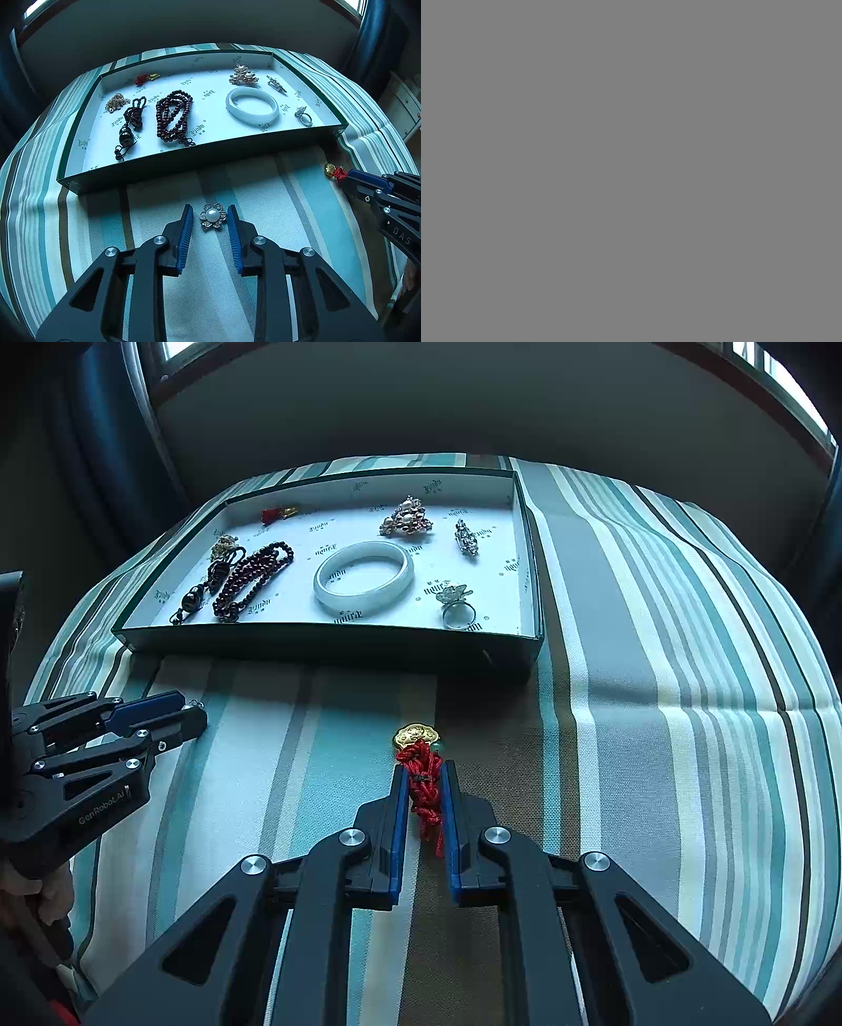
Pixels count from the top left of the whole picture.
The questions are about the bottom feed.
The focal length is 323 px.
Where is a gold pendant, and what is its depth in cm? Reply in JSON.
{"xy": [414, 736], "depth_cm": 14.0}
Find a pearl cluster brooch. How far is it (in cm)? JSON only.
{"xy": [406, 521], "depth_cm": 22.3}
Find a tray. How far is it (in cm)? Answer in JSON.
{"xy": [326, 644], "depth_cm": 15.3}
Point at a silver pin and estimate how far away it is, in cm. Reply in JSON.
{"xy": [467, 538], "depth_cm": 21.4}
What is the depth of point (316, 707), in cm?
16.0
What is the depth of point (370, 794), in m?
0.136
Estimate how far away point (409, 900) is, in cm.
11.0
